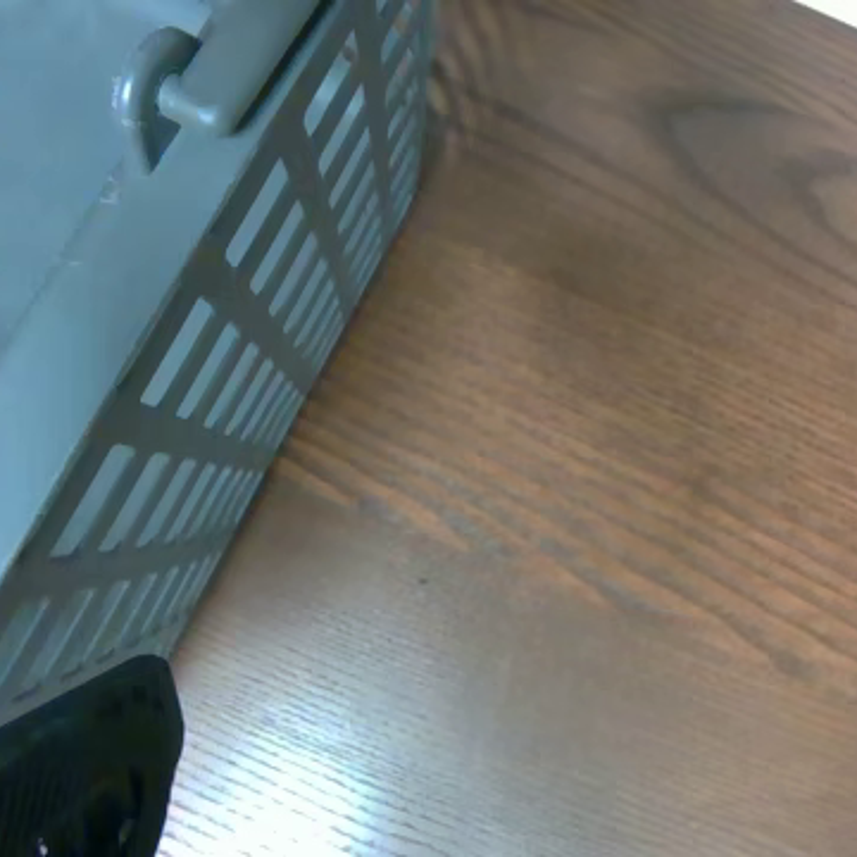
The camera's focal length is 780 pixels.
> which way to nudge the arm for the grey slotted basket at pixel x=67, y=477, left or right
left
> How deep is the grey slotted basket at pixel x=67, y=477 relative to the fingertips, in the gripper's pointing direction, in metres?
approximately 0.045 metres
